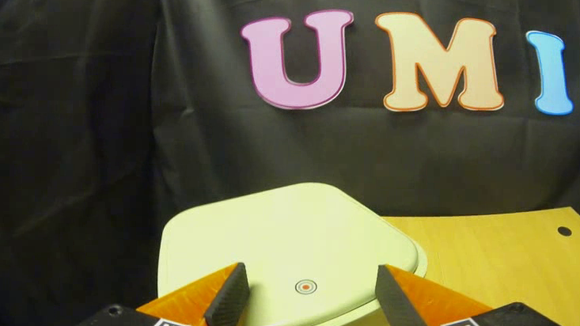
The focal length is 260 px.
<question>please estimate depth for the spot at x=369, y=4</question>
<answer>0.460 m.</answer>
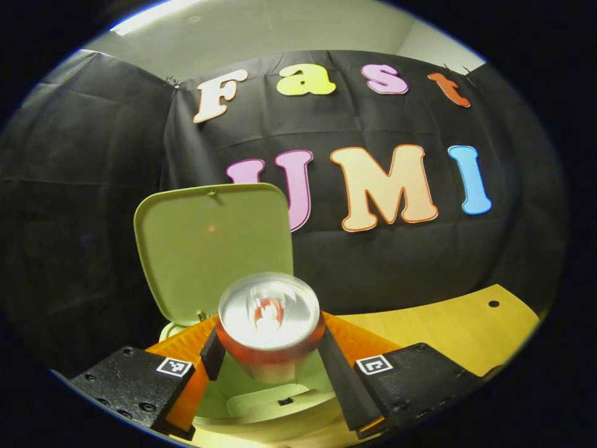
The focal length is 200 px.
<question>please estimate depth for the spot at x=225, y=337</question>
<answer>0.091 m.</answer>
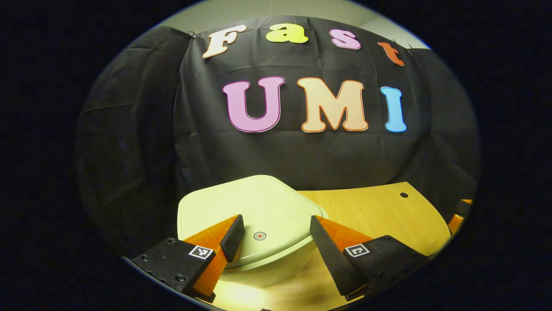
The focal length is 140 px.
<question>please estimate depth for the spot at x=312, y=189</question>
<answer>0.655 m.</answer>
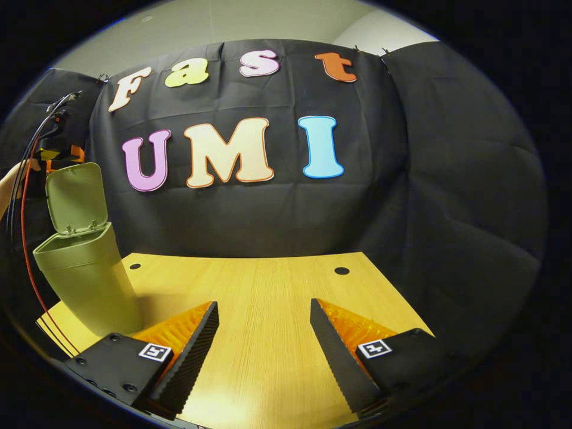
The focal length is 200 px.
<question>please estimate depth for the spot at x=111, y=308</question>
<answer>0.227 m.</answer>
